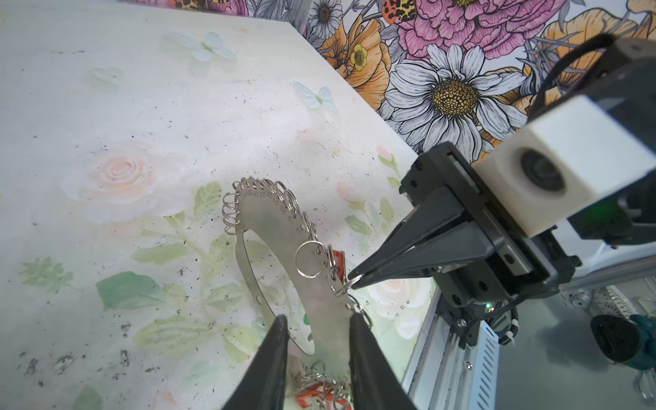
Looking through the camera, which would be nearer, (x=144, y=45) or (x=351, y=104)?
(x=144, y=45)

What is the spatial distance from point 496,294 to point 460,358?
255 millimetres

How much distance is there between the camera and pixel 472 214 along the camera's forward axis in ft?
0.455

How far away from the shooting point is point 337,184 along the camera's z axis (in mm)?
408

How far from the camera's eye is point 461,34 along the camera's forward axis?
0.529m

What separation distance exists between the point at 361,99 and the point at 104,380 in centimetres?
65.8

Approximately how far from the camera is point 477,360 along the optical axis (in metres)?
0.340

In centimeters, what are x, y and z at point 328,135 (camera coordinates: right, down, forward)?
(1.7, -11.9, 47.4)

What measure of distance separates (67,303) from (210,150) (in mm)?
206

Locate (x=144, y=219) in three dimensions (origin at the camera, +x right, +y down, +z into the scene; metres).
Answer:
(-0.185, 0.022, 0.243)

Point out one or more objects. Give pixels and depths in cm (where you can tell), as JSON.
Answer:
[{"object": "table", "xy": [142, 124], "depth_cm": 30.1}, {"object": "keyring", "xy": [297, 258]}]

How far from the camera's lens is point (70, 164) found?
0.784ft

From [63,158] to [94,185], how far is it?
0.140ft

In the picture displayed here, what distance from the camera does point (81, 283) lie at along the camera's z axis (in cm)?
19.6

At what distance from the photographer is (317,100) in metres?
0.528

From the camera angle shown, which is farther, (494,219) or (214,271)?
(214,271)

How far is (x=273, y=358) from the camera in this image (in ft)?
0.234

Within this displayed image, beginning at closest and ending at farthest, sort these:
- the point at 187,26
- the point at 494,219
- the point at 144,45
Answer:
the point at 494,219 → the point at 144,45 → the point at 187,26
